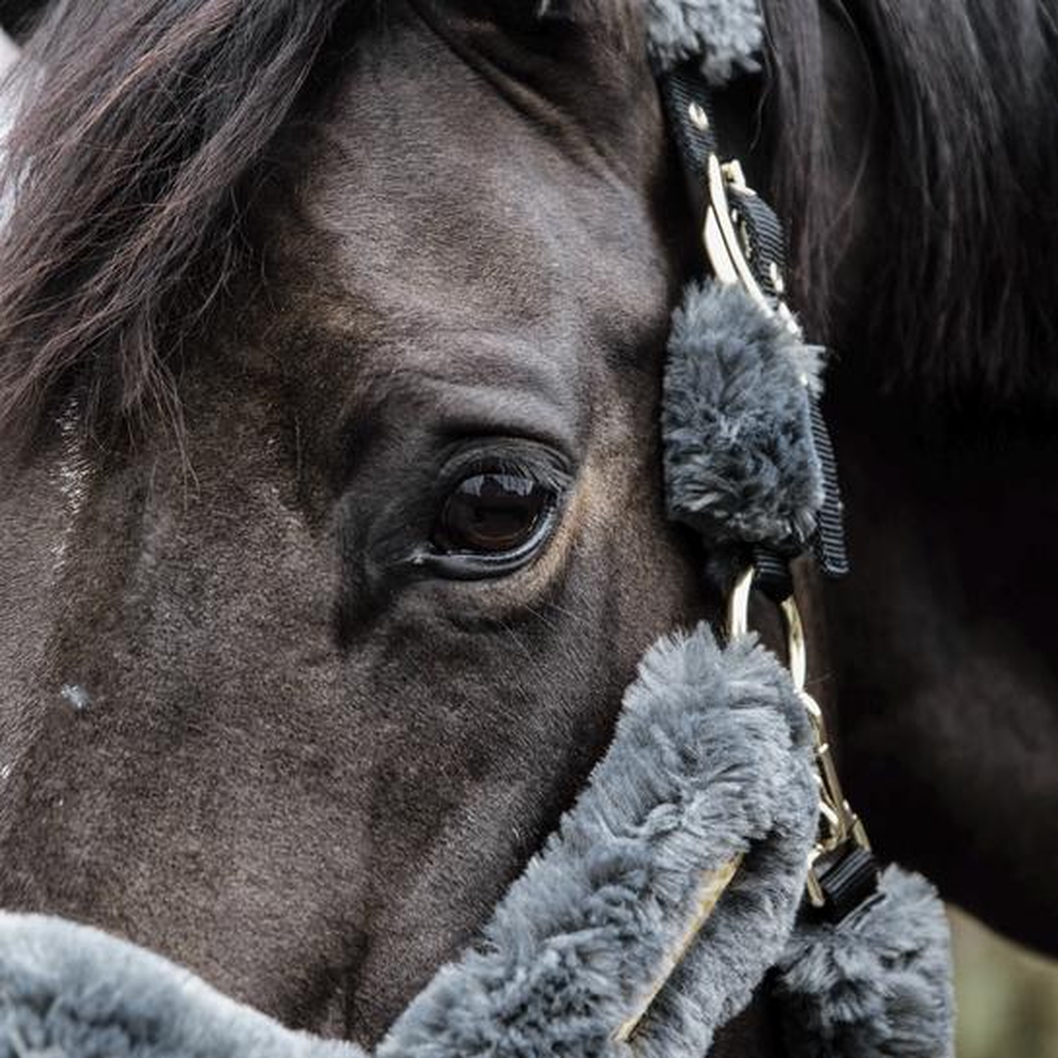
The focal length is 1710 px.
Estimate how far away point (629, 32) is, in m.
0.609
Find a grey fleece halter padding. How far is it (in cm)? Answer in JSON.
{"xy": [740, 422], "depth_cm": 58.2}
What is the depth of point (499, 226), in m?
0.568
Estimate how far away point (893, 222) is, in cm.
68.3
